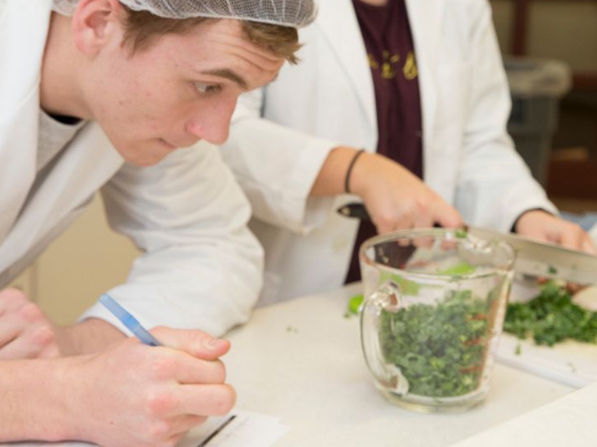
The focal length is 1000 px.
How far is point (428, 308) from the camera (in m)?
1.078
